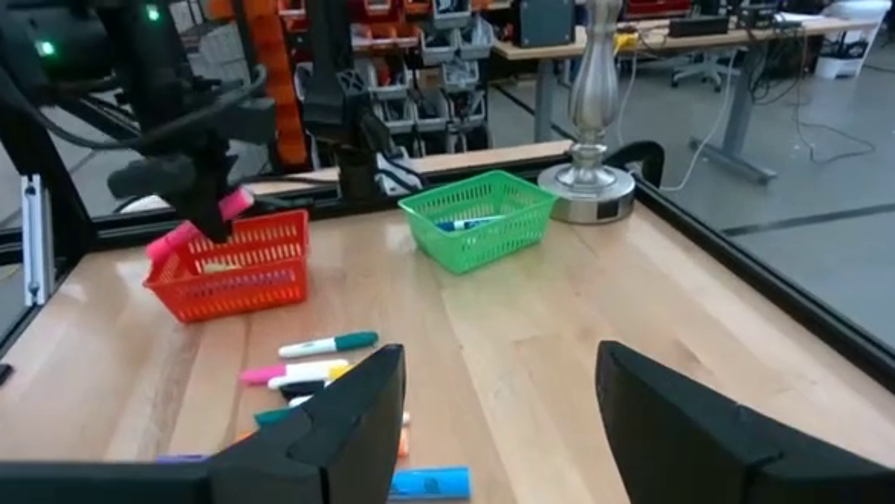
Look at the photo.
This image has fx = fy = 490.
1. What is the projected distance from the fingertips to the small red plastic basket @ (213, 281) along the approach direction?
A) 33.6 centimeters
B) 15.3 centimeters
A
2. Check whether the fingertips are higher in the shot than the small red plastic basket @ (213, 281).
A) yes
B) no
B
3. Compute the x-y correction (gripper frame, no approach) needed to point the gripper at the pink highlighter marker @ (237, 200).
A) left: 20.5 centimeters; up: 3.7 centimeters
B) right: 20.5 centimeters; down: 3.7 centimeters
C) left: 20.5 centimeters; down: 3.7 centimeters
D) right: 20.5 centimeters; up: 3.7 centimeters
C
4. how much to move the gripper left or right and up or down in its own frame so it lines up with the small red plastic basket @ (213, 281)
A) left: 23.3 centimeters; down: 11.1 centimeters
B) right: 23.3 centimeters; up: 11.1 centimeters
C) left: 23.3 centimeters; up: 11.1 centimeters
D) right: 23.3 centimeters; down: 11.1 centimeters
A
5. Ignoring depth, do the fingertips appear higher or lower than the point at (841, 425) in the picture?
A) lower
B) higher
B
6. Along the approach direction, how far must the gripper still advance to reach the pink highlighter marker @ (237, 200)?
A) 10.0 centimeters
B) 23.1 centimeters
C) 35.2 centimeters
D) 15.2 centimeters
C
